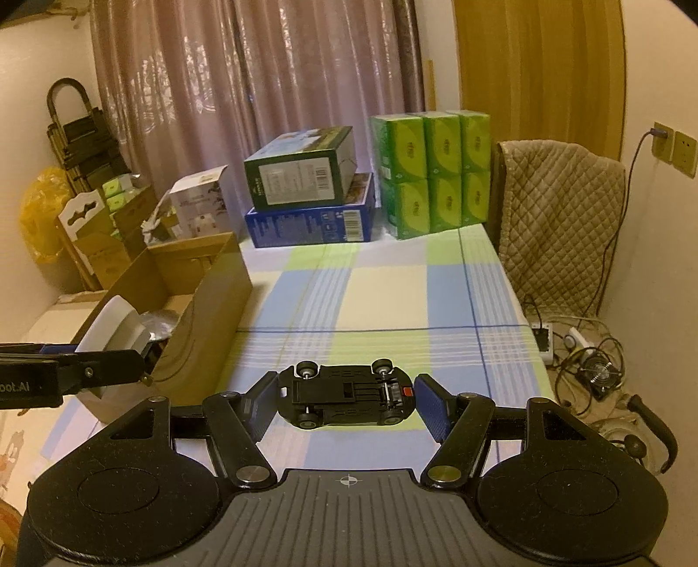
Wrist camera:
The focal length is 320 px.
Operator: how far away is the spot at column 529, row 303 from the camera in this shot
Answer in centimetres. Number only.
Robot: 86.2
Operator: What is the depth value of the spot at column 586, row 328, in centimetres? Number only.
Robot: 81.9
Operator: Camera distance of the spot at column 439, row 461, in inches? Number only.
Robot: 2.4
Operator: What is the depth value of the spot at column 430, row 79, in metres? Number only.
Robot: 0.892
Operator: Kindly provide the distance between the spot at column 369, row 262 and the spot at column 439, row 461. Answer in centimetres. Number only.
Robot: 60.1
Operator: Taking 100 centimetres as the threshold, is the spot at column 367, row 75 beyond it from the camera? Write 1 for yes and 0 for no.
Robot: 1
